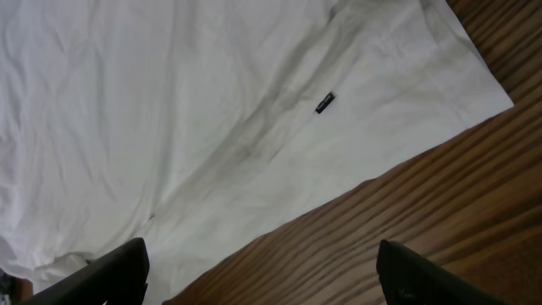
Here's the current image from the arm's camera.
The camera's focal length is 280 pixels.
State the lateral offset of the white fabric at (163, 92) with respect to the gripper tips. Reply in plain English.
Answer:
Maybe 9.6 centimetres left.
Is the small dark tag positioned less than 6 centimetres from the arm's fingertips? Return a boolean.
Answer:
false
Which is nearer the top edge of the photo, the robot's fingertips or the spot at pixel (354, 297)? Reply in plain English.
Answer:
The robot's fingertips are closer to the top edge than the spot at pixel (354, 297).
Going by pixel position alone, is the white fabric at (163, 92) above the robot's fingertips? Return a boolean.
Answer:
True.
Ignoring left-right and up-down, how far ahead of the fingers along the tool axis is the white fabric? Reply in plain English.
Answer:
The white fabric: 17.4 centimetres.
